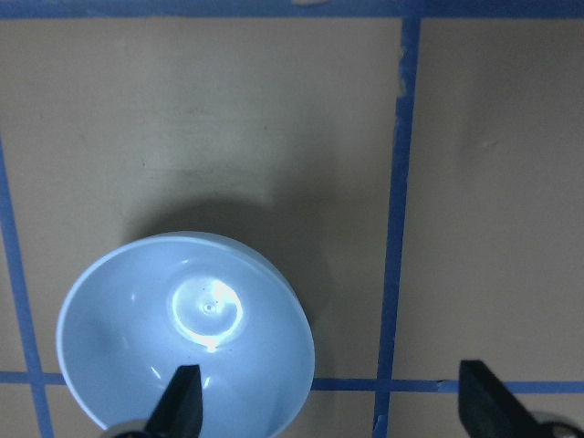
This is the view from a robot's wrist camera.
Q1. gap between jaw tips and the blue bowl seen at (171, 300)?
a) 258mm
b) 183mm
c) 129mm
A1. c)

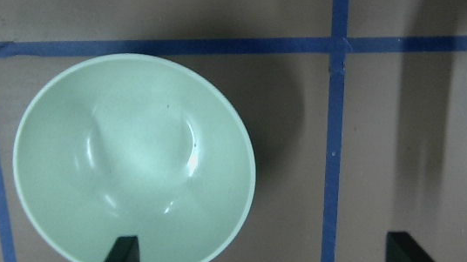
Q2. gap between jaw tips and the green bowl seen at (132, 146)?
a) 101mm
b) 71mm
c) 144mm
A2. c)

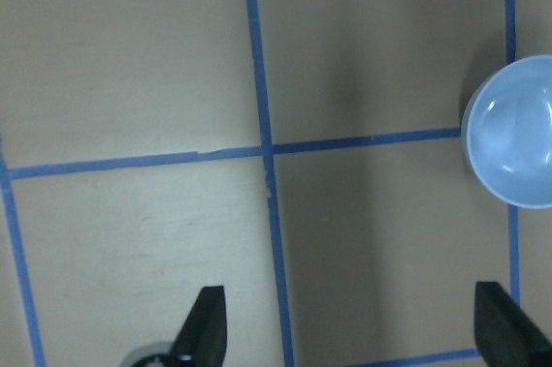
Q3. gap between jaw tips and the blue bowl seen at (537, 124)?
a) 222mm
b) 368mm
A3. b)

